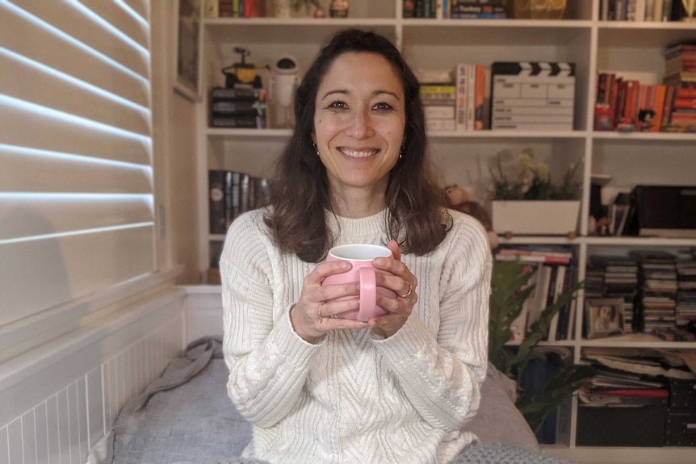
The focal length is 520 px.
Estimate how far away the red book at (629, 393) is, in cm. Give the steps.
Endpoints: (590, 393), (668, 393)
Real span ≈ 35.1 cm
Apparent span = 668 - 590 = 78 px
Depth = focal length × real span / apparent span = 520 × 35.1 / 78 = 234.0 cm
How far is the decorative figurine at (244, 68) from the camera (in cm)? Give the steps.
Endpoints: (241, 47), (241, 87)
Real span ≈ 17.0 cm
Apparent span = 87 - 47 = 40 px
Depth = focal length × real span / apparent span = 520 × 17.0 / 40 = 221.0 cm
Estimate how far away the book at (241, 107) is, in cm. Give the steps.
Endpoints: (210, 109), (266, 108)
Real span ≈ 23.6 cm
Apparent span = √((266 - 210)² + (109 - 108)²) = 56 px
Depth = focal length × real span / apparent span = 520 × 23.6 / 56 = 219.1 cm
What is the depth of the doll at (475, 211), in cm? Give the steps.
Endpoints: (445, 187), (499, 243)
Real span ≈ 32.8 cm
Apparent span = √((499 - 445)² + (243 - 187)²) = 78 px
Depth = focal length × real span / apparent span = 520 × 32.8 / 78 = 218.7 cm
